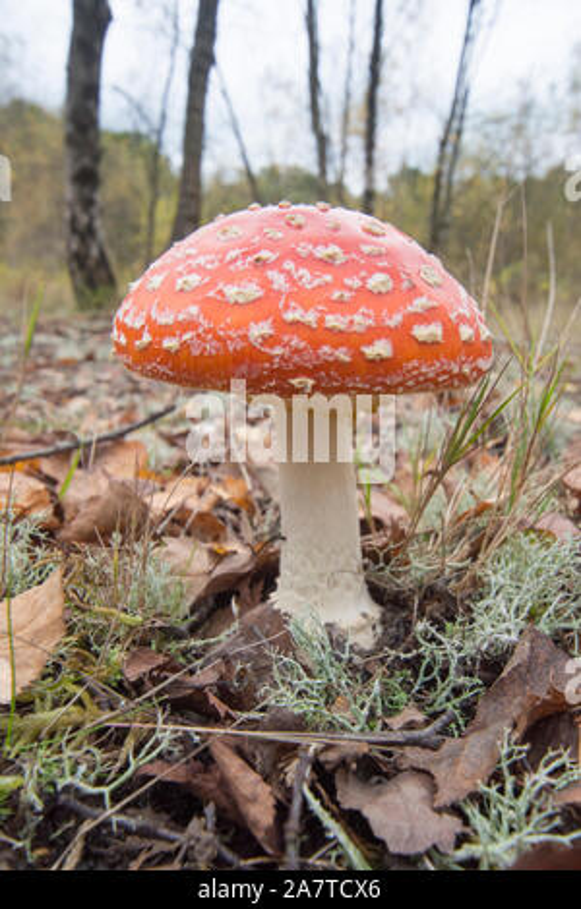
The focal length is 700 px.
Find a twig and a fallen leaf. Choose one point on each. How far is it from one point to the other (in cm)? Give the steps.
Twig: at (316, 739), depth ≈ 18.9 cm
Fallen leaf: at (498, 716), depth ≈ 19.5 cm
Gap across the image ≈ 5.1 cm
Depth gap = 19.5 - 18.9 = 0.6 cm
Distance = √(gap across the image² + depth gap²) = √(5.1² + 0.6²) = 5.1 cm
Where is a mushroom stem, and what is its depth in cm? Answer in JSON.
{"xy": [324, 548], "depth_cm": 26.2}
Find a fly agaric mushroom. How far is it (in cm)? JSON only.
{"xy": [306, 343], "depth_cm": 18.7}
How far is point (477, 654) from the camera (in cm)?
22.2
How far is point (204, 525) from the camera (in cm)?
31.5
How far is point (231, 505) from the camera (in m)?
0.355
